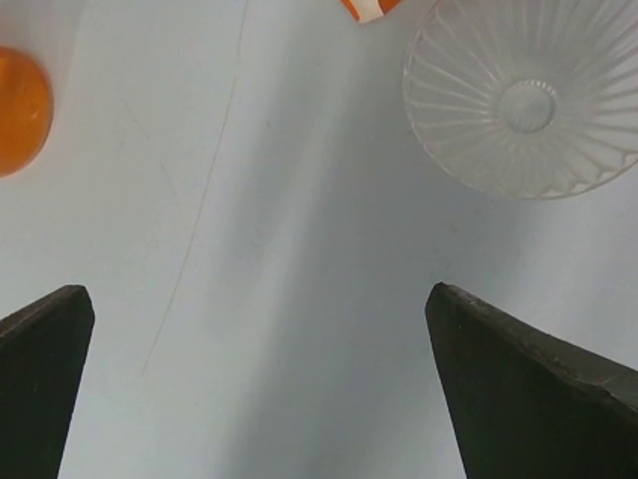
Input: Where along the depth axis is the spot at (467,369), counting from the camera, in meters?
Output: Approx. 0.126 meters.
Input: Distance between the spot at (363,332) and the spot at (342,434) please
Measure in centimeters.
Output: Approx. 5.7 centimeters.
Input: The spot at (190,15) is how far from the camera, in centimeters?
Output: Approx. 35.1 centimeters.
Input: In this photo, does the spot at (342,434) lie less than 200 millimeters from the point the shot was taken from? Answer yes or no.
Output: No.
